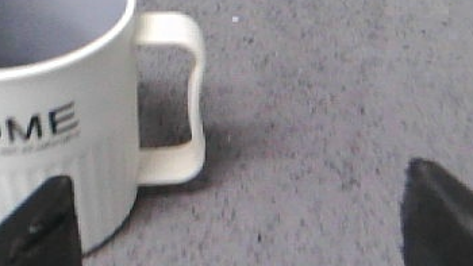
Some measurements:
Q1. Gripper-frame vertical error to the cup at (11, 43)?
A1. down: 0.025 metres

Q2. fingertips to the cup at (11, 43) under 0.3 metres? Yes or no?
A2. yes

